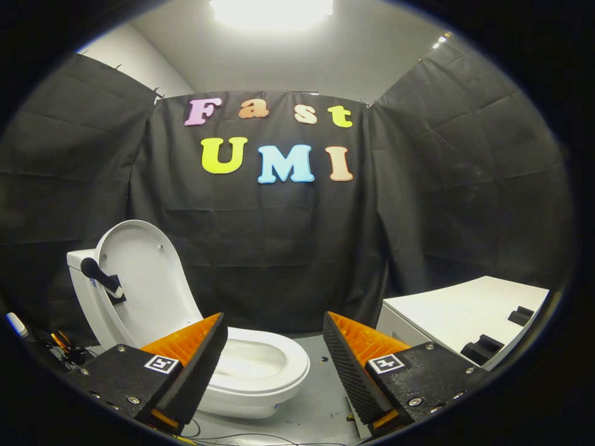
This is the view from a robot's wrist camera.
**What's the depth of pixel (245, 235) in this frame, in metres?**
1.18 m

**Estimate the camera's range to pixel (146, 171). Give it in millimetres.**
1014 mm

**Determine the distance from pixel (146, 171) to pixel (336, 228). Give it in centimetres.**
135 cm

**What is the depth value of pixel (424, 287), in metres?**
0.73 m

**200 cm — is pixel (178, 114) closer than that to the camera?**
yes

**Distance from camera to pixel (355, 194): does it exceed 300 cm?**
no

